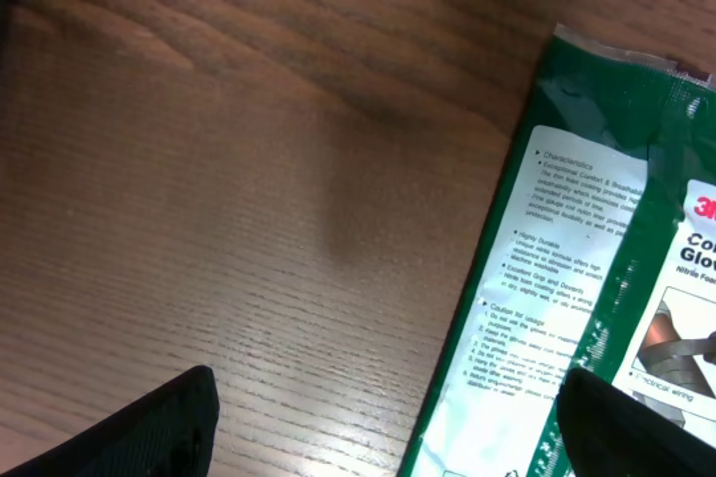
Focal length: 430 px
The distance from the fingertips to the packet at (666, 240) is 15 cm.
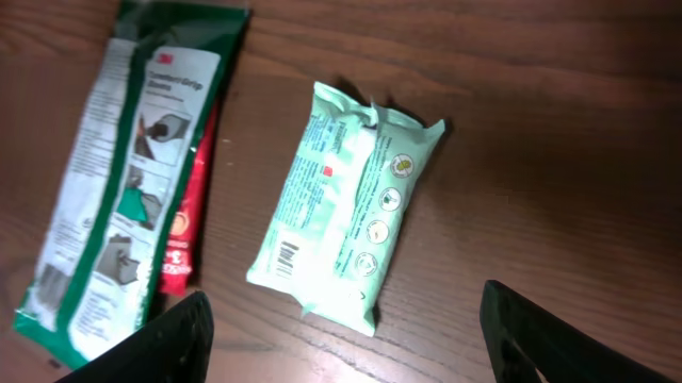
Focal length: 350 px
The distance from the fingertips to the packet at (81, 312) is 26 cm.
